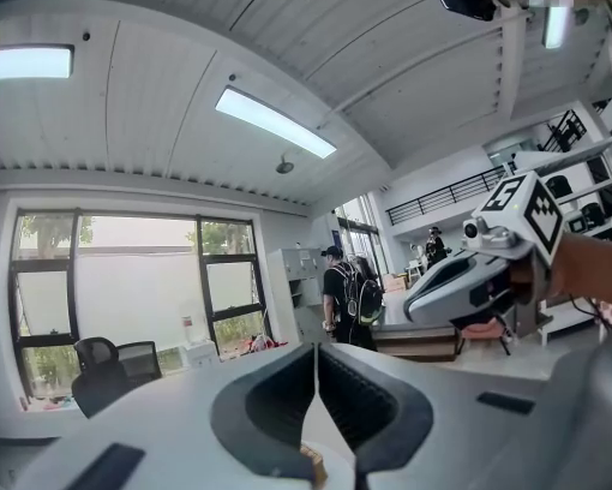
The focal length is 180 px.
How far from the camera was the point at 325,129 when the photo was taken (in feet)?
6.025

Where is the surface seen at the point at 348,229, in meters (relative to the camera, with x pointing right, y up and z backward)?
(1.293, 0.463, -5.397)

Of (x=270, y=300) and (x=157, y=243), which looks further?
(x=270, y=300)

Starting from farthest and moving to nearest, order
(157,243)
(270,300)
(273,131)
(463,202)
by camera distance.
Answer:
(463,202) → (270,300) → (157,243) → (273,131)

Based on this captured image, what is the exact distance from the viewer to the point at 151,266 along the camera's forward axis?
1.984m

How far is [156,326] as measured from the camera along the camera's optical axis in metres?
1.805

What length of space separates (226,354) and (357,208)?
19.294ft

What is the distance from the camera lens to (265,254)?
288.8 cm

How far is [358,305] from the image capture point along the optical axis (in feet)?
5.255

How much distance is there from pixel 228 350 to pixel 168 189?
7.662 ft

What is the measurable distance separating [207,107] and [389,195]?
7911mm

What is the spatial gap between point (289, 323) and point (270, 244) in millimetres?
1320

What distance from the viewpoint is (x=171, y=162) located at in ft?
5.867

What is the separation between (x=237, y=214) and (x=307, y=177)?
128.3 cm

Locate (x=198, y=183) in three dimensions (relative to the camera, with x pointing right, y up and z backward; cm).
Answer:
(-150.8, 87.8, -229.0)

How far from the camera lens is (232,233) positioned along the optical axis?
2919 millimetres

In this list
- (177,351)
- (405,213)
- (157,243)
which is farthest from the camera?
(405,213)

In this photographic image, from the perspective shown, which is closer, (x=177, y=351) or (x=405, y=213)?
(x=177, y=351)

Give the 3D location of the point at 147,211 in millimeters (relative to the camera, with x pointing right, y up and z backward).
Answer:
(-2209, 480, -2056)

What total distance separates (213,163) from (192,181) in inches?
18.68

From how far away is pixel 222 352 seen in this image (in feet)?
7.199

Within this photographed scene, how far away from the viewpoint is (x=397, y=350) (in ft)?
6.902

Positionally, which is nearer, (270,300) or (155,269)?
(155,269)
